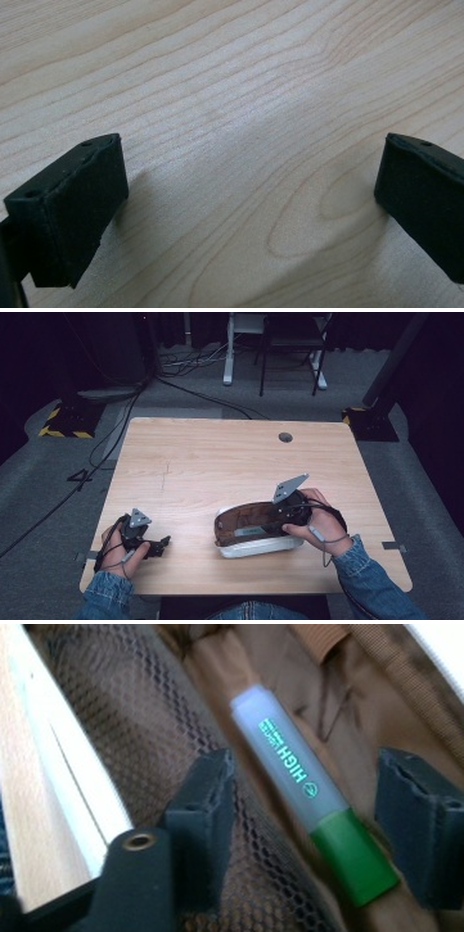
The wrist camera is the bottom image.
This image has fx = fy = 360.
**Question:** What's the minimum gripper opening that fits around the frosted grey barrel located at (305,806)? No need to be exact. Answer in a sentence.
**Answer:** Side to side, the width of the frosted grey barrel located at (305,806) is about 1 inch.

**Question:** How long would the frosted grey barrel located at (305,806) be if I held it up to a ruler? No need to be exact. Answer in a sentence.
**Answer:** Taking its longest dimension, the frosted grey barrel located at (305,806) measures about 3 inches.

